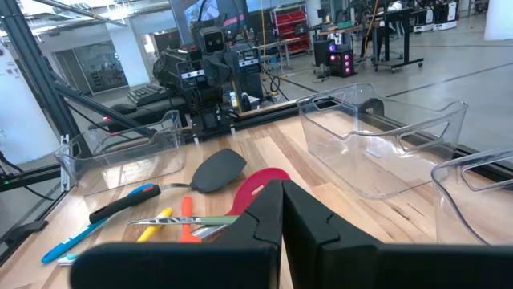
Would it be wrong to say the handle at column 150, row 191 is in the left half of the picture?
no
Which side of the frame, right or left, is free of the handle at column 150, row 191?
right
